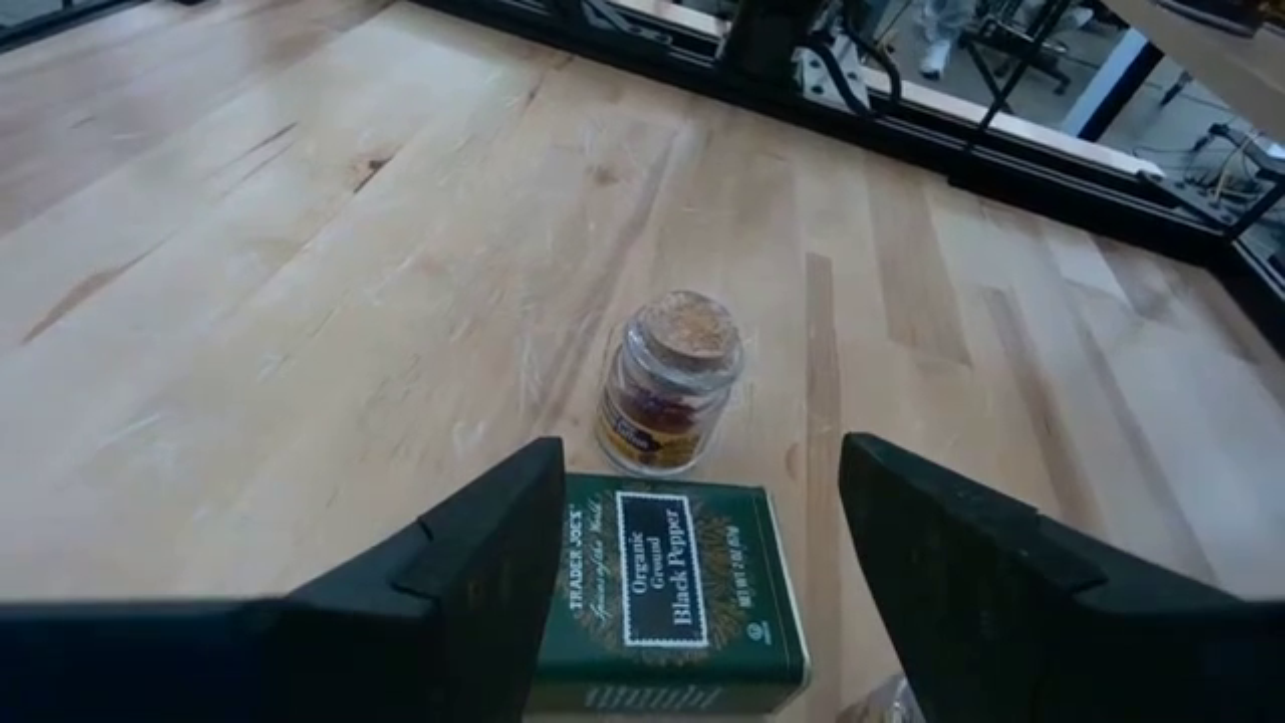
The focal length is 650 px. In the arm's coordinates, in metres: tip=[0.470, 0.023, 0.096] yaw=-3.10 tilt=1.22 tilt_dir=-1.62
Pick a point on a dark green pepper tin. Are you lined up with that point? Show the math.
Dark green pepper tin: pixel (673, 593)
Going straight down, the gripper lands at: (614, 646)
Gap right in the image ≈ 0.015 m
Gap up in the image ≈ 0.014 m
Image right, in the arm's axes = (cos(yaw), sin(yaw)) = (cos(-3.10), sin(-3.10)) = (-0.999, -0.042)
Image up, in the arm's axes = (-sin(yaw), cos(yaw)) = (0.042, -0.999)
Move = gap right · image right + gap up · image up = 0.015 · (-0.999, -0.042) + 0.014 · (0.042, -0.999) = (-0.014, -0.015) m
Target = tip + move = (0.470, 0.023) + (-0.014, -0.015) = (0.456, 0.008) m
Distance to move = √((-0.014)² + (-0.015)²) = 0.021 m
Lined up (within 0.02 m)? 0.021 ≥ 0.02, so no
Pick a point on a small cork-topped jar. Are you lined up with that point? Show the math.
Small cork-topped jar: pixel (673, 382)
Going straight down, the gripper lands at: (614, 646)
Gap right in the image ≈ 0.011 m
Gap up in the image ≈ 0.073 m
Image right, in the arm's axes = (cos(yaw), sin(yaw)) = (cos(-3.10), sin(-3.10)) = (-0.999, -0.042)
Image up, in the arm's axes = (-sin(yaw), cos(yaw)) = (0.042, -0.999)
Move = gap right · image right + gap up · image up = 0.011 · (-0.999, -0.042) + 0.073 · (0.042, -0.999) = (-0.008, -0.073) m
Target = tip + move = (0.470, 0.023) + (-0.008, -0.073) = (0.462, -0.050) m
Distance to move = √((-0.008)² + (-0.073)²) = 0.073 m
Lined up (within 0.02 m)? 0.073 ≥ 0.02, so no
